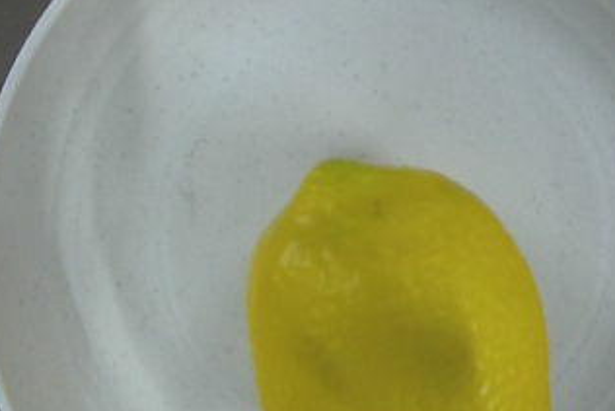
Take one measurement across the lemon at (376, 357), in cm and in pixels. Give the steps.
Actual size ≈ 6.0 cm
Edge pixels: (256, 362), (547, 351)
Apparent size = √((547 - 256)² + (362 - 351)²) = 291 px
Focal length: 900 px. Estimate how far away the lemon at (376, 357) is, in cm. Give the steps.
Depth = focal length · actual size / apparent size = 900 · 6.0 / 291 = 18.6 cm
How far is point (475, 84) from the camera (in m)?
0.227
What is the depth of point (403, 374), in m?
0.171
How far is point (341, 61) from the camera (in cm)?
22.6
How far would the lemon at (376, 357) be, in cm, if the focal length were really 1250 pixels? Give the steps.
Depth = focal length · actual size / apparent size = 1250 · 6.0 / 291 = 25.8 cm
